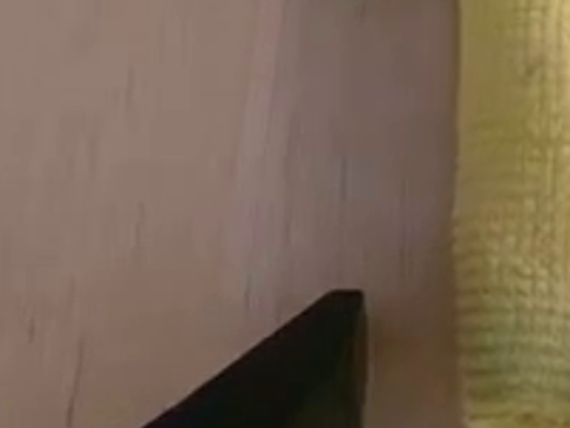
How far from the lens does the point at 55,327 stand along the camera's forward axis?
0.385ft

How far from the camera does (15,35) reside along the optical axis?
0.12 meters

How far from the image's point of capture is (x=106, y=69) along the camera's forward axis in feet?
0.39

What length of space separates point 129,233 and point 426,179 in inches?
1.47

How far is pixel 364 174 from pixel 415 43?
0.02 m

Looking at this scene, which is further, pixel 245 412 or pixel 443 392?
pixel 443 392

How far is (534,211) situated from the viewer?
0.09m

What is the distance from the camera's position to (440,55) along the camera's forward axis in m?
0.12

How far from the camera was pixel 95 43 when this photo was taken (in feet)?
0.39

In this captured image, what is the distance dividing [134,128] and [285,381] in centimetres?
4.9

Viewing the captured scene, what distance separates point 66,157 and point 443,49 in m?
0.05

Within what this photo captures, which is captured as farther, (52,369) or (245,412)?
(52,369)

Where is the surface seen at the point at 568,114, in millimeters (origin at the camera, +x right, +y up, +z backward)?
(30, 10, -93)

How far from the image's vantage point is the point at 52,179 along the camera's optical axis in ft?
0.39

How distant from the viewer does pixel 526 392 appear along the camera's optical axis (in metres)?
0.09

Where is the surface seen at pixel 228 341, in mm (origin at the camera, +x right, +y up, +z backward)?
(-6, -15, -115)

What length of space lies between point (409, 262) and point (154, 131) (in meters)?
0.04

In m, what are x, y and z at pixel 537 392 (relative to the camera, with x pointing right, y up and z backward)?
(0.026, -0.018, -0.091)

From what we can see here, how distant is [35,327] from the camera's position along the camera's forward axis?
117mm
